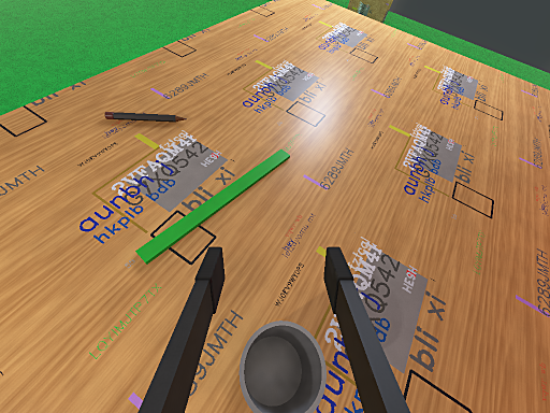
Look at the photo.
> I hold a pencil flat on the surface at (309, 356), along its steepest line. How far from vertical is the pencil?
Approx. 2°
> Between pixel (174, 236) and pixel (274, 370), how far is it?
Approx. 17.6cm
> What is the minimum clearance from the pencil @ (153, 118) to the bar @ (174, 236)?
Approx. 14.4cm
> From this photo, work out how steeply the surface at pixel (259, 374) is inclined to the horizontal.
Approx. 0°
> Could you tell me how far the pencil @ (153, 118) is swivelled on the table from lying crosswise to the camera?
Approx. 6°
